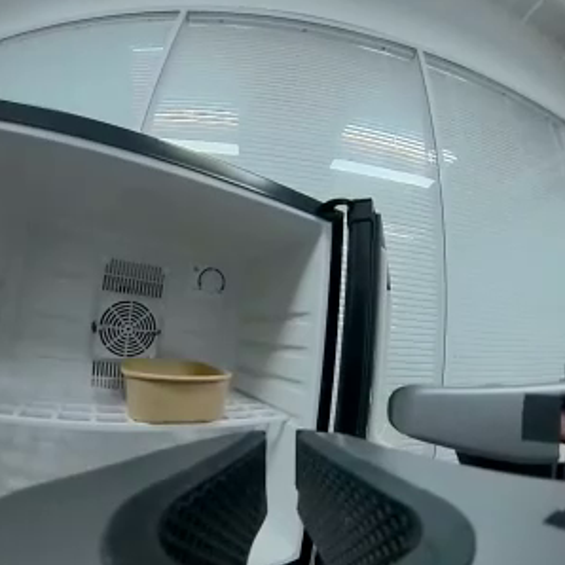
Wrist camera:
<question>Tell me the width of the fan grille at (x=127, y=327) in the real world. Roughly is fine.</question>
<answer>8 centimetres wide.</answer>
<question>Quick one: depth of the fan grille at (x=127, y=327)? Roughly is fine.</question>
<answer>38 centimetres, roughly.</answer>
